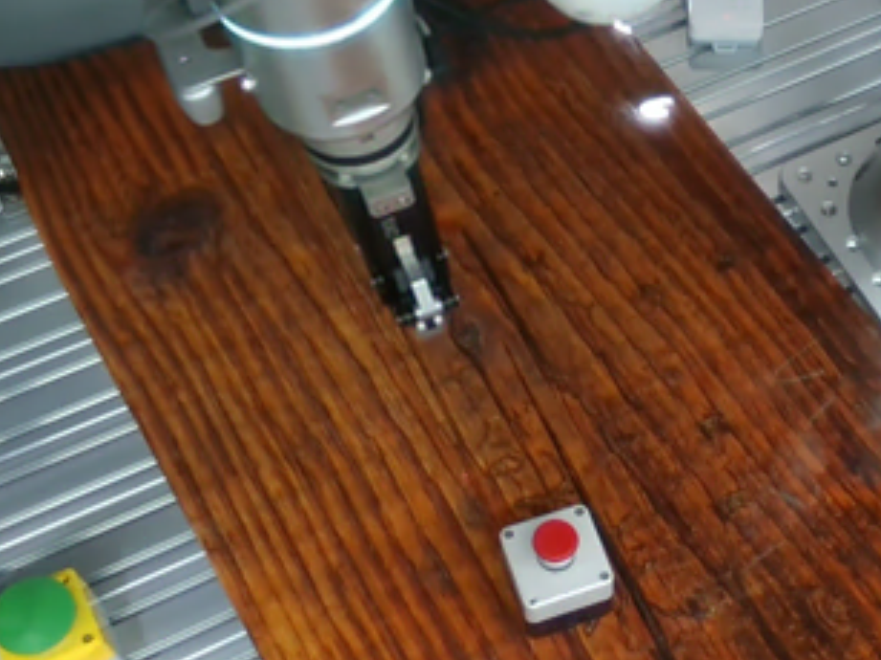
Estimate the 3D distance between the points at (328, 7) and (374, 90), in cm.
6.4
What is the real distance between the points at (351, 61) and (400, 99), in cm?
4.5
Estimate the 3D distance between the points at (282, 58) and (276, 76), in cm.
1.1
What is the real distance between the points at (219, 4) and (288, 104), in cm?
6.4
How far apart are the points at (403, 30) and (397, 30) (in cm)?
0.4
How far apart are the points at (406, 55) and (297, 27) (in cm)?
7.4
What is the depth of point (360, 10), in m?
0.667
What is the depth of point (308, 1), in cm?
64.7
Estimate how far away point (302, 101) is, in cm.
70.6
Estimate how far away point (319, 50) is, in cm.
67.7
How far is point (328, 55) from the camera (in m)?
0.682
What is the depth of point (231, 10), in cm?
66.0
